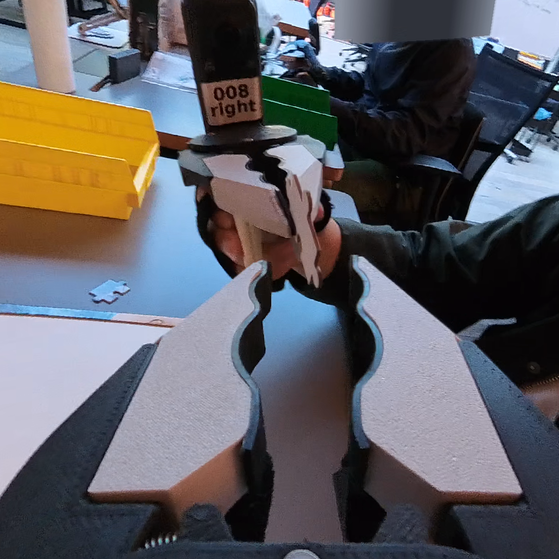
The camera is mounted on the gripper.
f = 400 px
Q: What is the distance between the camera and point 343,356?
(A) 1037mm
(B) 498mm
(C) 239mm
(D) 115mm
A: (B) 498mm
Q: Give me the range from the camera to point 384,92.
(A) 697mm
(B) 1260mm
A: (B) 1260mm
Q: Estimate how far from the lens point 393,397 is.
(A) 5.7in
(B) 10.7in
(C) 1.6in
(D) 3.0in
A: (D) 3.0in
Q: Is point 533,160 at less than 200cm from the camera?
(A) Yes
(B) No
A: (B) No
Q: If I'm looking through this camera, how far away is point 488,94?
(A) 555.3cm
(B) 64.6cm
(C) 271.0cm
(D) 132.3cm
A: (D) 132.3cm
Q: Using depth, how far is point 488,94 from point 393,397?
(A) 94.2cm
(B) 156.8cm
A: (B) 156.8cm
